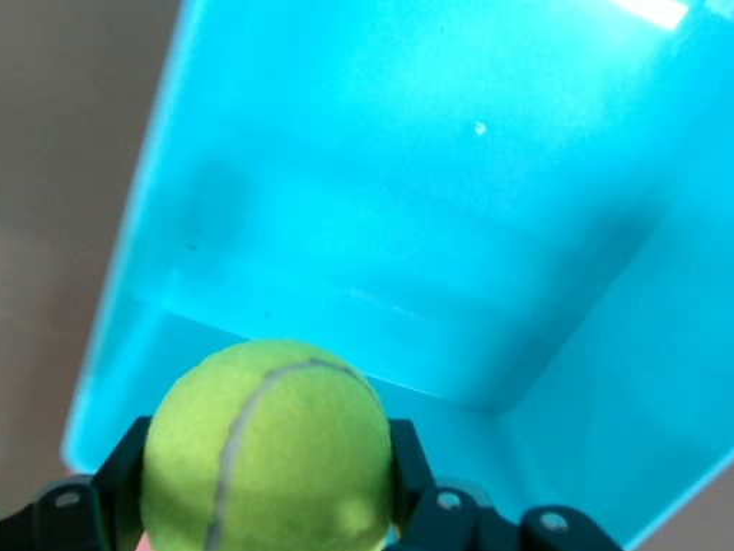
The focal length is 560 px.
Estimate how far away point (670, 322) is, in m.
0.213
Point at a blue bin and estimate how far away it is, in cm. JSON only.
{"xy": [492, 103], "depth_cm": 20.4}
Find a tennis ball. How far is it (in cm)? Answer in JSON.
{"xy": [268, 462], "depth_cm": 12.0}
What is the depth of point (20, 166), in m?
0.227
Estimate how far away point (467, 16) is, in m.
0.189
